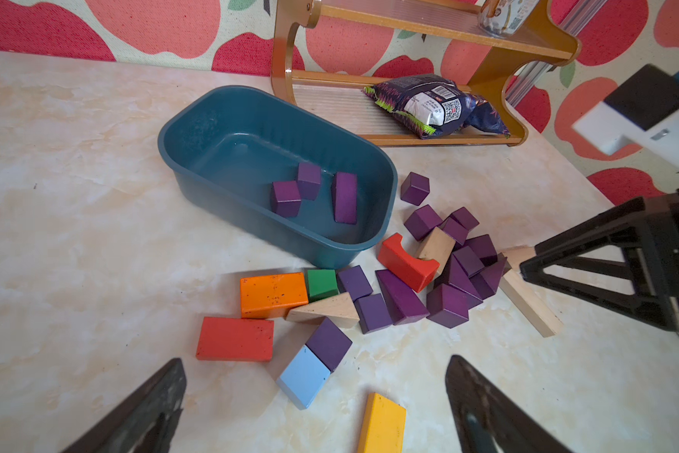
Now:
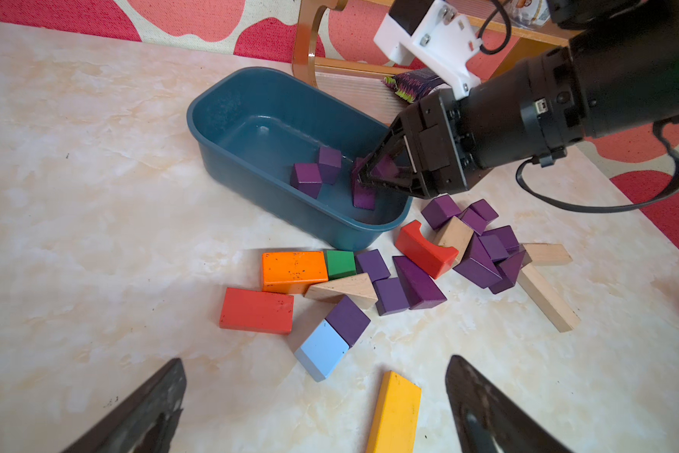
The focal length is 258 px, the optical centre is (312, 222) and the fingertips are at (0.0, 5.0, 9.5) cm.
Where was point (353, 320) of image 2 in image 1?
[334, 343]
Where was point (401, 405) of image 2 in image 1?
[385, 428]
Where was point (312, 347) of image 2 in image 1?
[292, 375]
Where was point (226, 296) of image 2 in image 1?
[203, 326]
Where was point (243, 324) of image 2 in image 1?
[222, 355]
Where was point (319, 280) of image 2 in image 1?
[299, 303]
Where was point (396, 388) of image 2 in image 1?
[380, 410]
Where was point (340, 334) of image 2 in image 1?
[321, 359]
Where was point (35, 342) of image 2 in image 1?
out of view
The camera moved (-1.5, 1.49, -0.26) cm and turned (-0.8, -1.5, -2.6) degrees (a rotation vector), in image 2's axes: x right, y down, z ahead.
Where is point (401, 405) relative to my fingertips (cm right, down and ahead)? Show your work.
Match in image 1: (385, 428)
Lens distortion: small
Corrected for the turn = (385, 428) rotated by (0.8, 1.5, 2.6) degrees = (382, 427)
Shift in y = 427 - 405 = 22 px
Pixels from centre = 427 - 222 = 205 px
Depth = (focal length * move down - pixels from centre * move ahead) / shift = (258 * 1.49 - 205 * (-0.26)) / 22 = (384.42 - (-53.3)) / 22 = 437.72 / 22 = 19.9 cm
Right of the camera ≈ 6.8 cm
Down from the camera ≈ 13.3 cm
From the fingertips = (right, down, depth) - fingertips = (6.8, 13.3, 19.9) - (0.0, 5.0, 9.5) = (6.8, 8.3, 10.4) cm
Would the fingertips close on that exact spot? no
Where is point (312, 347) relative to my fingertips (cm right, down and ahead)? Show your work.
Match in image 1: (292, 375)
Lens distortion: small
Corrected for the turn = (292, 375) rotated by (0.8, 1.5, 2.6) degrees = (292, 369)
Shift in y = 369 - 347 = 22 px
Pixels from centre = 369 - 222 = 147 px
Depth = (focal length * move down - pixels from centre * move ahead) / shift = (258 * 1.49 - 147 * (-0.26)) / 22 = (384.42 - (-38.22)) / 22 = 422.64 / 22 = 19.2 cm
Right of the camera ≈ 0.0 cm
Down from the camera ≈ 8.7 cm
From the fingertips = (right, down, depth) - fingertips = (0.0, 8.7, 19.2) - (0.0, 5.0, 9.5) = (0.0, 3.7, 9.7) cm
Would the fingertips close on that exact spot? no
